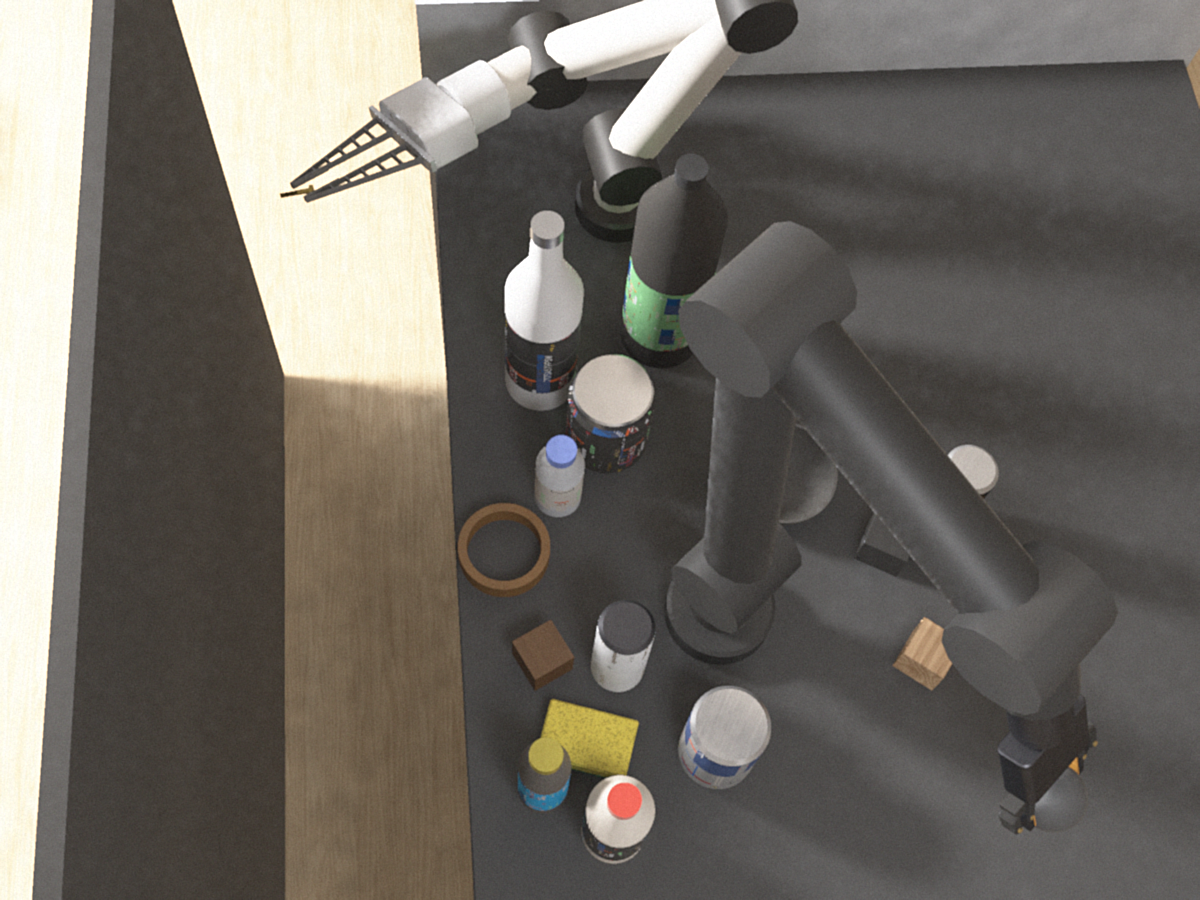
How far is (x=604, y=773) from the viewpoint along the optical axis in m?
1.390

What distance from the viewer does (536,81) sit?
156.3 centimetres

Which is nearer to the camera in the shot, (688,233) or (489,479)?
(688,233)

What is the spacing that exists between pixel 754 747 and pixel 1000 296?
646 millimetres

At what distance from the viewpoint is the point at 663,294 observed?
4.786 feet

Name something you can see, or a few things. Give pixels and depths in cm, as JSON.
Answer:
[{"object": "cube", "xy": [924, 655], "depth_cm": 143.2}, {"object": "block", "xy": [542, 655], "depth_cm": 141.3}]

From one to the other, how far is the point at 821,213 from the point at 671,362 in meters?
0.276

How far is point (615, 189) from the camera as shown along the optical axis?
1.573 metres

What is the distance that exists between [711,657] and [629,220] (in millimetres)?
508

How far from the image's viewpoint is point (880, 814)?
1.410 meters

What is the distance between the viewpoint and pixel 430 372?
242.2 cm

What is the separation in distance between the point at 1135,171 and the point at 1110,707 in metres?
0.668

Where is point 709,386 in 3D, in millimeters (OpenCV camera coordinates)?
(120, -69, 1594)

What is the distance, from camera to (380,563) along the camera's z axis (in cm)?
227.7

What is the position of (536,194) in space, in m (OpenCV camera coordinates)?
(-0.073, -0.295, 1.685)

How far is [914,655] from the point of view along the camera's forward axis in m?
1.431

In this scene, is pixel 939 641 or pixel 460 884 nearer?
pixel 939 641

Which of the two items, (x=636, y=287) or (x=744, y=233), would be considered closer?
(x=636, y=287)
